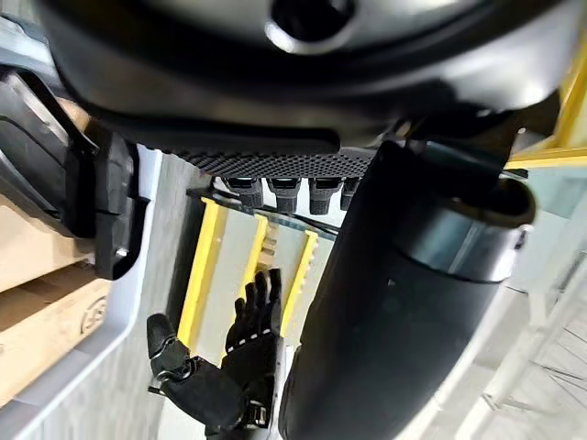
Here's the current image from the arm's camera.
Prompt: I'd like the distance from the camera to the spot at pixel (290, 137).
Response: ~6.3 cm

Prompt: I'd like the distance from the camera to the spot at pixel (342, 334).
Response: ~8.3 cm

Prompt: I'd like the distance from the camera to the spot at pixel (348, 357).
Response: ~8.2 cm

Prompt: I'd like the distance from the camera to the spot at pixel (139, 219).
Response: ~56.1 cm

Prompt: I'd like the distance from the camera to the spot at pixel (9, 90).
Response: ~29.0 cm

